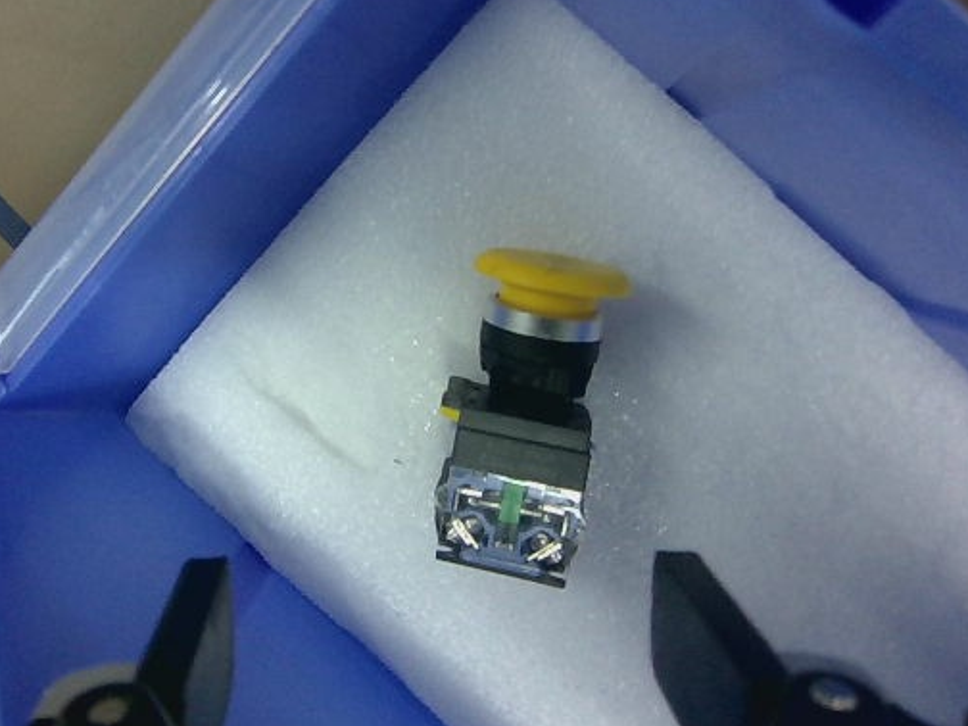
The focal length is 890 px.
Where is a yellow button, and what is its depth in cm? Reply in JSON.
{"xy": [548, 285], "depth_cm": 20.2}
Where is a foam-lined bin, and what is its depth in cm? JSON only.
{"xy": [753, 0], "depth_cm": 14.0}
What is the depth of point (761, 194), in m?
0.227
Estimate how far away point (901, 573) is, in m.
0.226
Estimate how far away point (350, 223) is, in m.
0.247
